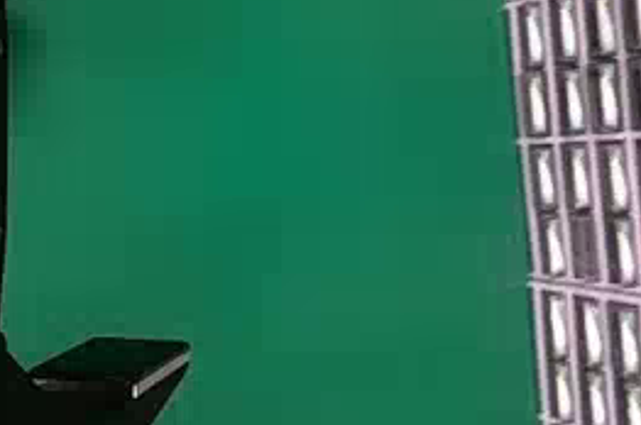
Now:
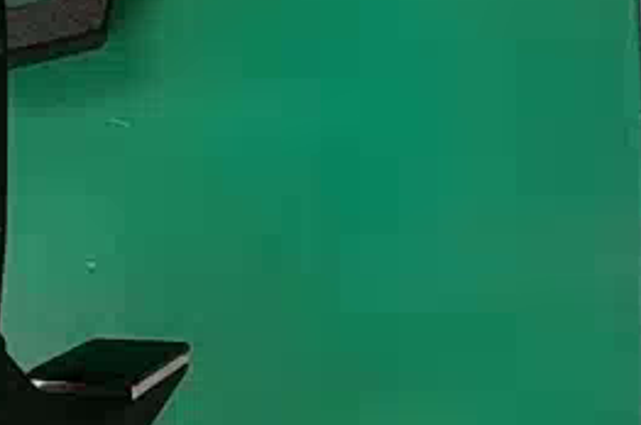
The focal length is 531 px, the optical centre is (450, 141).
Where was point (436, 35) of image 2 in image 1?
[325, 72]
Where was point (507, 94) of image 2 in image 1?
[393, 125]
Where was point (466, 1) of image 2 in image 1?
[352, 40]
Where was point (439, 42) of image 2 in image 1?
[327, 79]
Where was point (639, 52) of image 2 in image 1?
[511, 84]
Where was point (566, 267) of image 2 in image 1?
[453, 283]
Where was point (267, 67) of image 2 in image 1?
[158, 106]
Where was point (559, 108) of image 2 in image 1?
[441, 137]
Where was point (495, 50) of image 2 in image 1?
[381, 84]
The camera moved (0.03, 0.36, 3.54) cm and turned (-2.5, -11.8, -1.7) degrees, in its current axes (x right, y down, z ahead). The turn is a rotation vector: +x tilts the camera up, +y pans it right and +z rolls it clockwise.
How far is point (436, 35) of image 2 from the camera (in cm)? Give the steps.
Match in image 1: (325, 72)
Lens distortion: small
With the camera's turn undone = (325, 72) rotated by (2.5, 11.8, 1.7) degrees = (439, 48)
Shift in y = 48 - 35 = 13 px
Pixels from centre = 48 - 141 = -93 px
Depth = (focal length * move down - pixels from centre * move ahead) / shift = (531 * 0.36 - (-93) * 3.54) / 13 = (191.16 - (-329.22)) / 13 = 520.38 / 13 = 40.0 cm
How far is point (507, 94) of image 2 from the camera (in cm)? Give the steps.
Match in image 1: (393, 125)
Lens distortion: small
With the camera's turn undone = (393, 125) rotated by (2.5, 11.8, 1.7) degrees = (504, 102)
Shift in y = 102 - 94 = 8 px, too small to triangulate
Estimated depth ~ 44.3 cm
